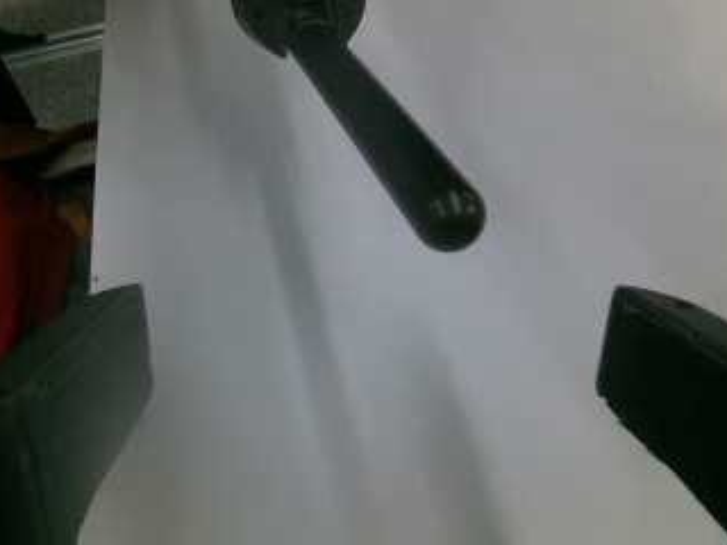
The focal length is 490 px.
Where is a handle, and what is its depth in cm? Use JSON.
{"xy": [430, 191], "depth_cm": 8.0}
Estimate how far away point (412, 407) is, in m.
0.17
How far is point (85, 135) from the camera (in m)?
0.36
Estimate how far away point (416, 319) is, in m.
0.18
